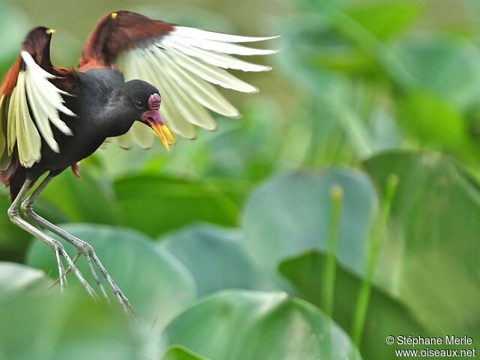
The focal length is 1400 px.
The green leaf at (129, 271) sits forty-six inches from the camera.
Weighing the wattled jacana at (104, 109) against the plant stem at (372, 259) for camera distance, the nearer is the wattled jacana.
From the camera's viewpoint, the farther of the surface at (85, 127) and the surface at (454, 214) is the surface at (454, 214).
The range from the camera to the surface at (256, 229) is fifty-three inches.
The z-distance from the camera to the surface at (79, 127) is thirty-four inches.
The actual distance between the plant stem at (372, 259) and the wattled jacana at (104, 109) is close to thirteen inches.
